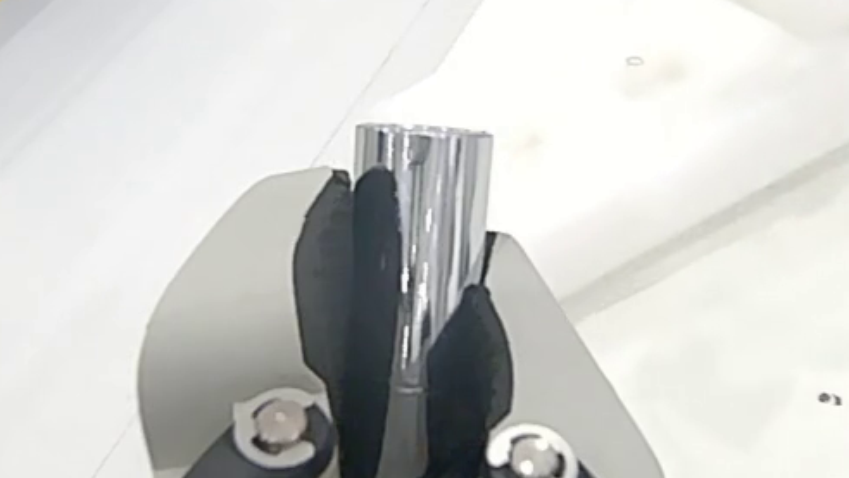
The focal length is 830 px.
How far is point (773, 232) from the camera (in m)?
0.439
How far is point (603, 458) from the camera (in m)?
0.091
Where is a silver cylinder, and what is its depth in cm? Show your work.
Location: (437, 169)
Opposite edges: (423, 126), (423, 473)
Size in pixels = 473 - 126 = 347 px
Physical size ≈ 4.7 cm
Depth = focal length × physical size / size in pixels = 830 × 4.7 / 347 = 11.2 cm
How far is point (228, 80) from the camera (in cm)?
196.2
